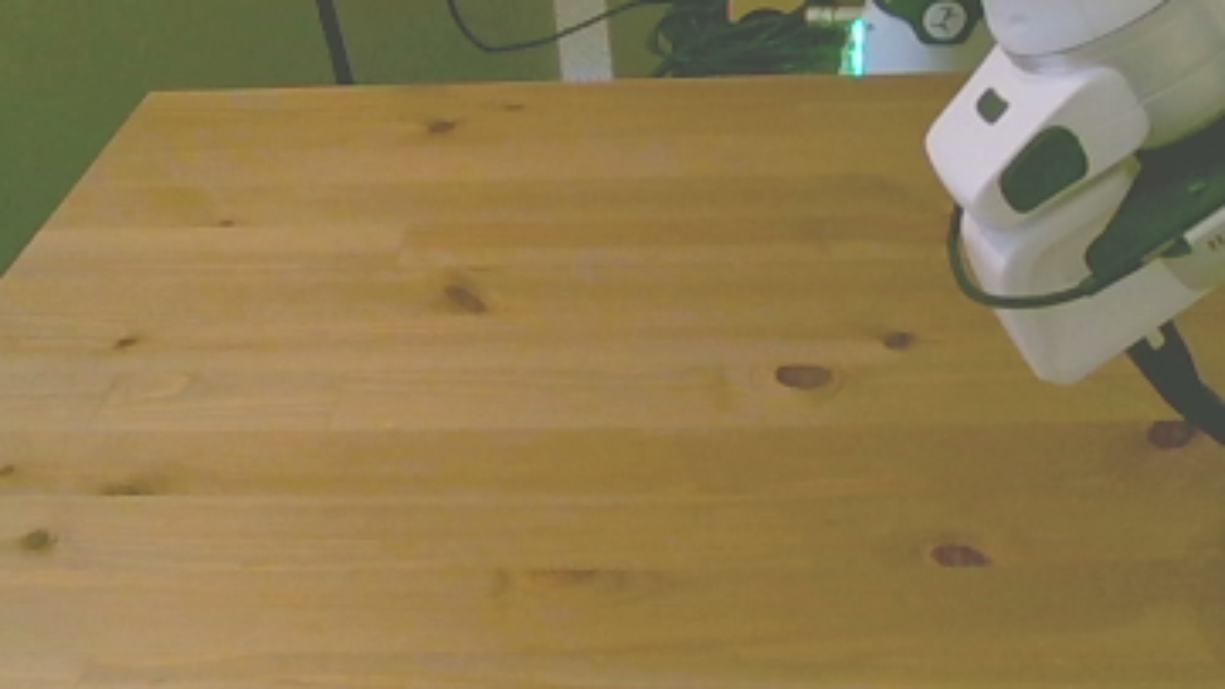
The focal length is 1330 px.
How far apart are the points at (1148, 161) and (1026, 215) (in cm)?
5.1
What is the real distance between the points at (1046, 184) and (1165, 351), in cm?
10.6
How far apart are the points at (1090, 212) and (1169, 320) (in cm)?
7.3
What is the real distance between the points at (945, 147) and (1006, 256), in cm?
4.9
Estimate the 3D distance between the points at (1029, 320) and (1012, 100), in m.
0.08
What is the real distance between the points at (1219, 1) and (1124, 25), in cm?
3.4
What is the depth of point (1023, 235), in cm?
46.8
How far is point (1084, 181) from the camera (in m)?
0.46
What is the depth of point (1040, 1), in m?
0.43
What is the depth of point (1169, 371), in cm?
51.7
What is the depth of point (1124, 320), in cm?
49.7
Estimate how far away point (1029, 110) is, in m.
0.46
